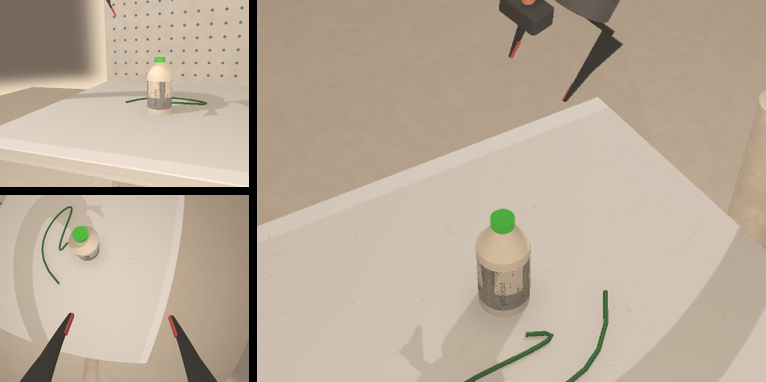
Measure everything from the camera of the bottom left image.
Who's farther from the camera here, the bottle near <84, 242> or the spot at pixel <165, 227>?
spot at pixel <165, 227>
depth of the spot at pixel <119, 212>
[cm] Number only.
35.5
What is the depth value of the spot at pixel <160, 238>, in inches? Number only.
15.4
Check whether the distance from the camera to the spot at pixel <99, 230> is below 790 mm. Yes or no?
yes
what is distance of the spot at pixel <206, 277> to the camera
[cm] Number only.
155.8
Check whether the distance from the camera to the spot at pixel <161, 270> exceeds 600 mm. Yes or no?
no
